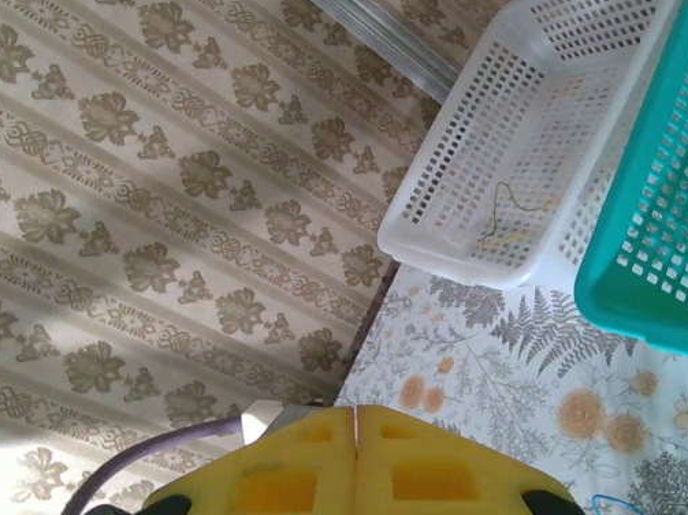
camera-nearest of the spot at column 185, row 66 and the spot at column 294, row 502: The spot at column 294, row 502.
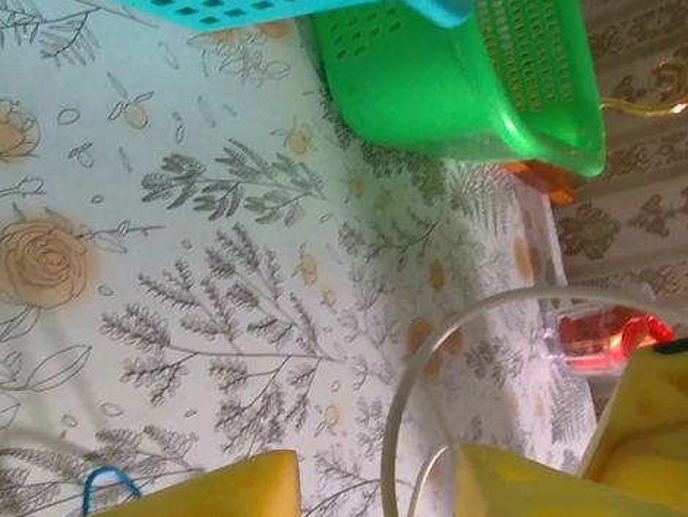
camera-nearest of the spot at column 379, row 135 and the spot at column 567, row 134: The spot at column 379, row 135.
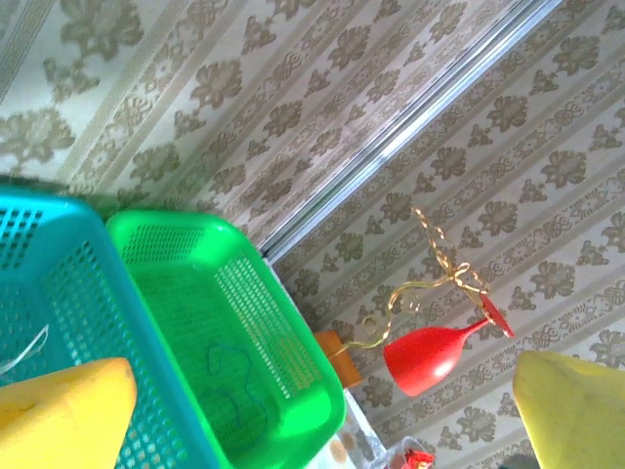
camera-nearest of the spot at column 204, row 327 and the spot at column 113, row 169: The spot at column 113, row 169.
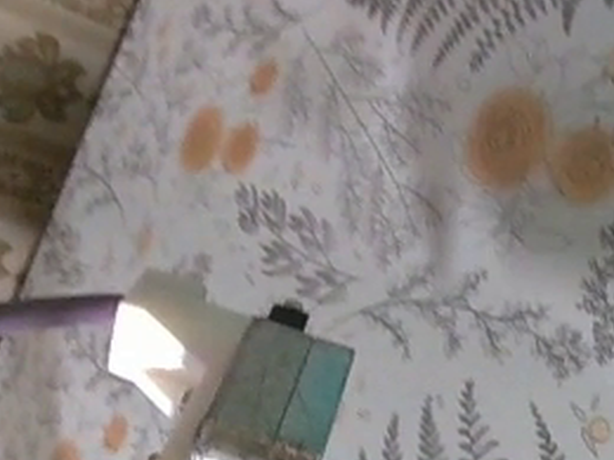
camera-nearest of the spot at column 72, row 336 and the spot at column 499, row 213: The spot at column 499, row 213.
